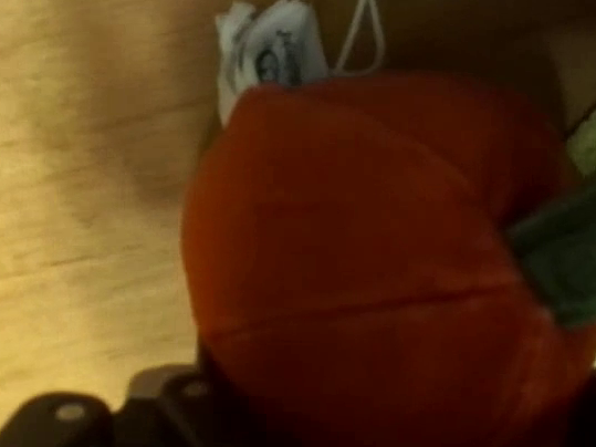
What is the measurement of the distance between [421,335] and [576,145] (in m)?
0.068

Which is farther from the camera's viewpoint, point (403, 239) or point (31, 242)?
point (31, 242)

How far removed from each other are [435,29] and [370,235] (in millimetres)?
53

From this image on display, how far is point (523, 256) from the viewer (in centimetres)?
12.7

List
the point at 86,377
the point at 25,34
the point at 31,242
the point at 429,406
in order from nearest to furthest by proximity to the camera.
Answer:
1. the point at 429,406
2. the point at 25,34
3. the point at 31,242
4. the point at 86,377

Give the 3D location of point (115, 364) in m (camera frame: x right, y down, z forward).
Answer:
(-0.046, 0.036, 0.201)

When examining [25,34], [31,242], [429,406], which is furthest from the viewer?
[31,242]

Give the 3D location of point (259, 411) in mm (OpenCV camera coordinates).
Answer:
(-6, 28, 121)

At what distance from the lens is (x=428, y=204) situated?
12.5cm

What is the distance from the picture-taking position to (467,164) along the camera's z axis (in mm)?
131

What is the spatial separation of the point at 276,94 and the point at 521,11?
0.170ft

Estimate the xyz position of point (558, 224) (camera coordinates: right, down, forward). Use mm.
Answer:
(39, 0, 126)

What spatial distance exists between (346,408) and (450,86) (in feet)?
0.193

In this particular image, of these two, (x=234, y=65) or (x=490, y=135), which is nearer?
(x=490, y=135)

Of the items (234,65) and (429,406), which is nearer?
(429,406)

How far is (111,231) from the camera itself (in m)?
0.179

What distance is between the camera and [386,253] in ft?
0.407

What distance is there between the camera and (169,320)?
19.4 centimetres

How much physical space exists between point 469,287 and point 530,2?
0.063 m

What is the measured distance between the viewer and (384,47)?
159mm

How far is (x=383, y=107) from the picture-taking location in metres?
0.136

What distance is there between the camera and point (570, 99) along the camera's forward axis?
0.548 feet

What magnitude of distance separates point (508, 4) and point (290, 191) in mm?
60
